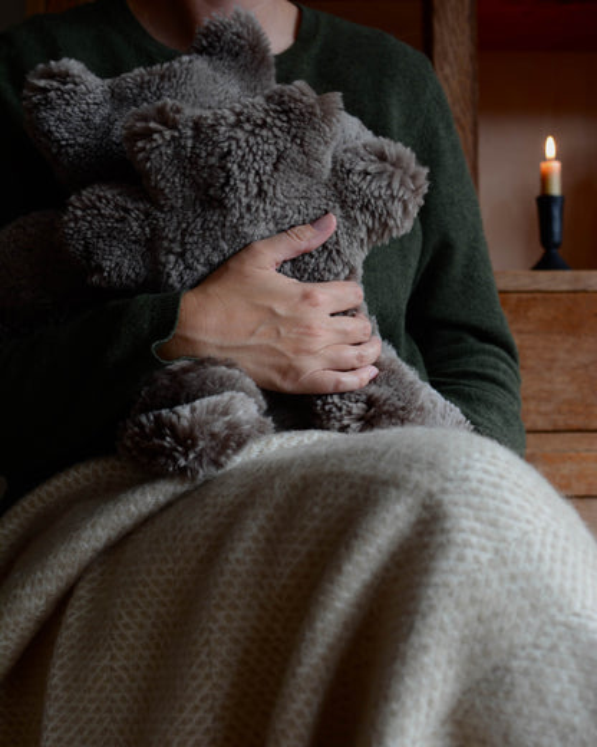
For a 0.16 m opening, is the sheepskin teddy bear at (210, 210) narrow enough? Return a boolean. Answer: false
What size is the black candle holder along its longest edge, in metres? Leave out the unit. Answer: 0.10
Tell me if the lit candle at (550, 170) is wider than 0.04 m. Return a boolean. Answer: false
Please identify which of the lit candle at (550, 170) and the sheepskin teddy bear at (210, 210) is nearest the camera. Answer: sheepskin teddy bear
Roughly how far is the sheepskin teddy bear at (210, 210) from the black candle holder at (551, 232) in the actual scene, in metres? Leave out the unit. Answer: 0.72
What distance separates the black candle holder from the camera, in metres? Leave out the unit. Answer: 1.46
